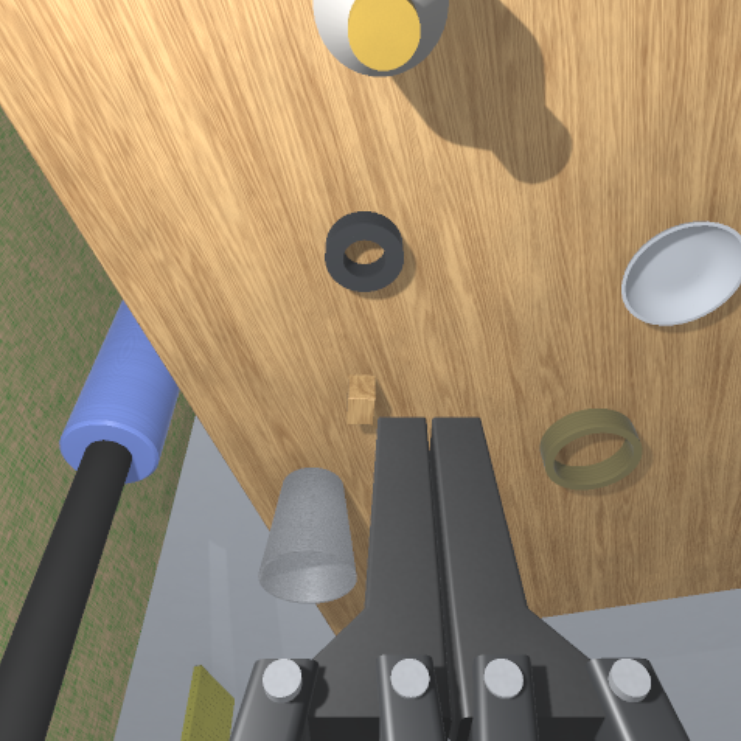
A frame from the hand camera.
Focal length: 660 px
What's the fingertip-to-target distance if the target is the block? Roughly 44.6 cm
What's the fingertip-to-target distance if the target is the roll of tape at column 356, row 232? Roughly 37.0 cm
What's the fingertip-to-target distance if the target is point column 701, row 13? Roughly 40.8 cm
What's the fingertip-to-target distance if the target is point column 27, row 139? Roughly 43.5 cm
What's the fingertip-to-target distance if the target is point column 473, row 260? Roughly 40.9 cm
